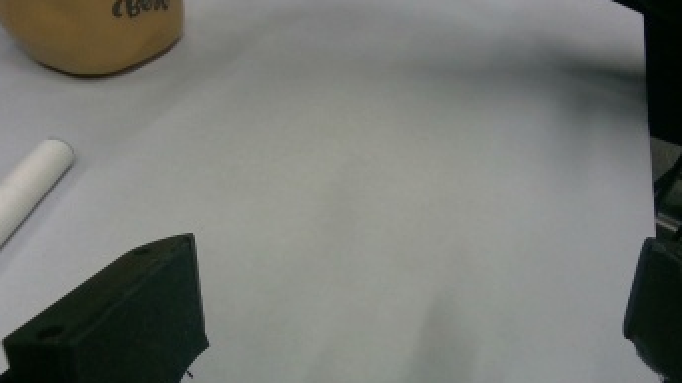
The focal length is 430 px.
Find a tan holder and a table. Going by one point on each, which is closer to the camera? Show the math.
Tan holder: at (90, 30), depth ≈ 19.3 cm
Table: at (429, 176), depth ≈ 21.7 cm
Depths: 19.3 < 21.7
Answer: tan holder
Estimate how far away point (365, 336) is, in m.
0.157
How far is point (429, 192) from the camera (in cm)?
21.0
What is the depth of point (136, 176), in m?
0.181
